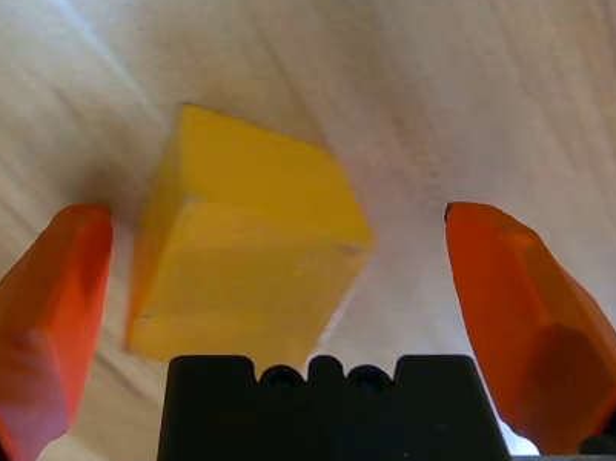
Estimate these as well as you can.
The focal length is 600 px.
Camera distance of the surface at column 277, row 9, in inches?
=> 5 in
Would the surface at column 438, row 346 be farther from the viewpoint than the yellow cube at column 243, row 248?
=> yes
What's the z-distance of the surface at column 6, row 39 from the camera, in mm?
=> 118 mm
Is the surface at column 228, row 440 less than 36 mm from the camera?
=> no
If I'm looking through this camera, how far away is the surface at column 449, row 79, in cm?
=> 14 cm
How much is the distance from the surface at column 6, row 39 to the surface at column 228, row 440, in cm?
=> 10 cm
